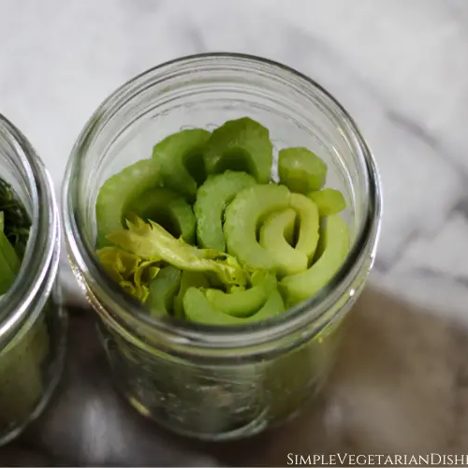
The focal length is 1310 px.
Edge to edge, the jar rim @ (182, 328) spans 84 millimetres.
